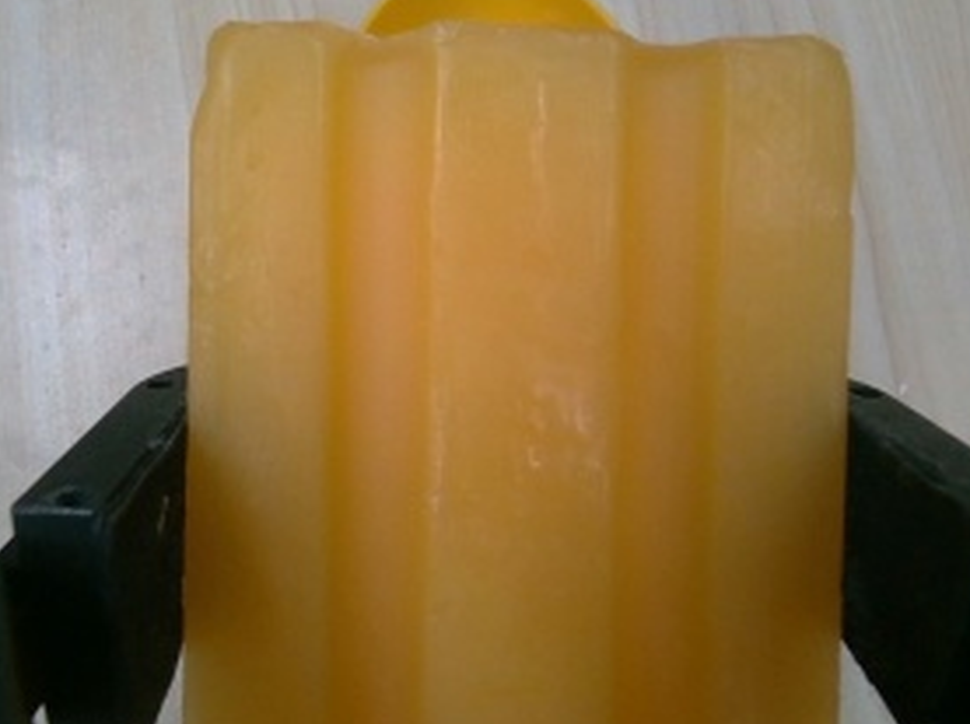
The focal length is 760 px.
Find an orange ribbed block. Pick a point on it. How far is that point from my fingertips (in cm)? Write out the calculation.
Where the fingertips would meet: at (482, 393), depth ~ 11.2 cm
Orange ribbed block: at (523, 218), depth ~ 7.3 cm
Ahead = object depth - fingertip depth = 7.3 - 11.2 = -3.9 cm
Right of the fingertips ~ 0.1 cm
Down from the fingertips ~ -1.9 cm
Straight-line distance = sqrt(ahead**2 + right**2 + down**2) = sqrt((-3.9)**2 + 0.1**2 + (-1.9)**2) = 4.3 cm
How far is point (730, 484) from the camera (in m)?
0.075
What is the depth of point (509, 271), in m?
0.073
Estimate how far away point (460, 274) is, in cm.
7.3
